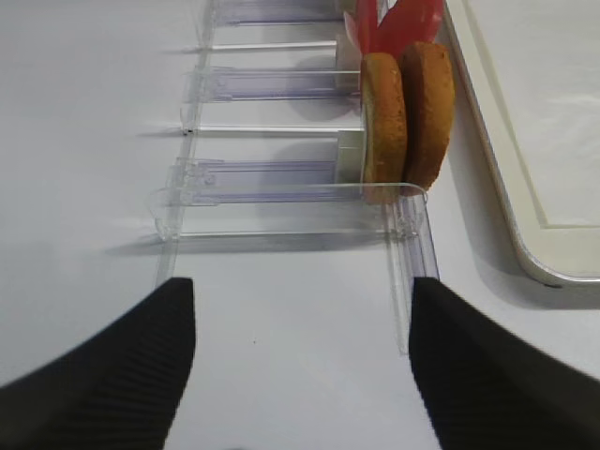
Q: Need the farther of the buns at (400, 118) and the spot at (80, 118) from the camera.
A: My answer is the spot at (80, 118).
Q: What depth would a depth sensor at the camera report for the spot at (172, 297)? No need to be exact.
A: The depth is 102 mm.
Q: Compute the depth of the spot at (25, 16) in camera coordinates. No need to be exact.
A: Roughly 492 mm from the viewpoint.
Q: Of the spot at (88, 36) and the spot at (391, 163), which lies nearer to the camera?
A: The spot at (391, 163) is nearer.
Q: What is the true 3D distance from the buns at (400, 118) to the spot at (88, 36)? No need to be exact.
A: Close to 363 mm.
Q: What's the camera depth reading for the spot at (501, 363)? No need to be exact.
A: Maybe 77 mm.
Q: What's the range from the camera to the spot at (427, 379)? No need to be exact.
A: Roughly 106 mm.
